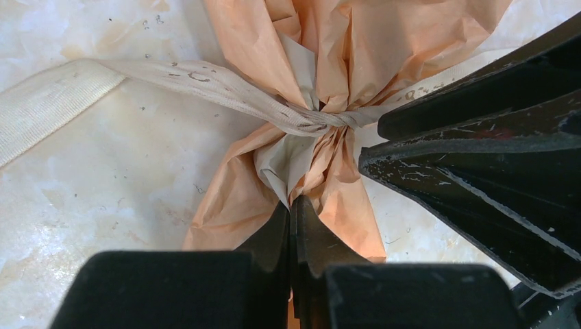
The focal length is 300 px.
### Camera distance of the spot at pixel (479, 181)? Reply in plain English.
About 3.8 inches.

### Camera distance of the spot at pixel (103, 18)? Reply in plain English.
About 5.5 inches.

### Camera distance of the spot at pixel (522, 57)? Reply in plain English.
About 3.7 inches.

### Camera distance of the spot at pixel (159, 235)? Reply in plain English.
About 6.0 inches.

